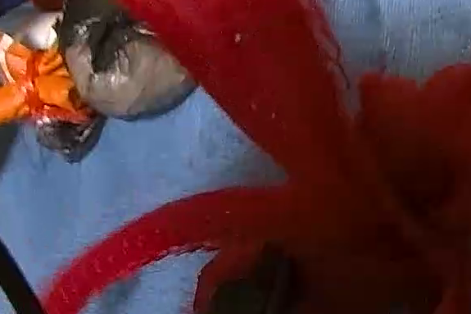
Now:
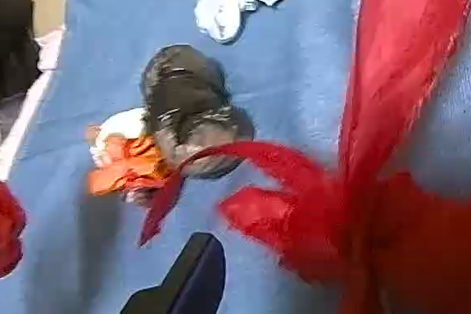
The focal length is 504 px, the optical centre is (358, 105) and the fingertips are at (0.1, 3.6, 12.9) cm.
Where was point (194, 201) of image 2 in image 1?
[120, 147]
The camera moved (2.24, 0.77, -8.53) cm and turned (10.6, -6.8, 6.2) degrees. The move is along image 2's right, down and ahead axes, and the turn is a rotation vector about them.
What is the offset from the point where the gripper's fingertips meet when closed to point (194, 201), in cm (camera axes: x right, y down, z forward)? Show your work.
Same point in image 1: (120, 147)
Lens distortion: large, but it mostly cancels out here
With the camera's turn undone = (120, 147) rotated by (-10.6, 6.8, -6.2) degrees = (193, 262)
Parallax in y = 262 − 201 = 61 px
Pixels from centre = 262 − 105 = 157 px
Depth = (focal length × move down − pixels from centre × move ahead) / parallax = (504 × 0.77 − 157 × (-8.53)) / 61 = (388.08 − (-1339.21)) / 61 = 1727.29 / 61 = 28.3 cm
Right of the camera ≈ -9.7 cm
Down from the camera ≈ 5.7 cm
From the fingertips = (right, down, depth) − fingertips = (-9.7, 5.7, 28.3) − (0.1, 3.6, 12.9) = (-9.8, 2.1, 15.4) cm
Would closing now pinch that exact spot? no
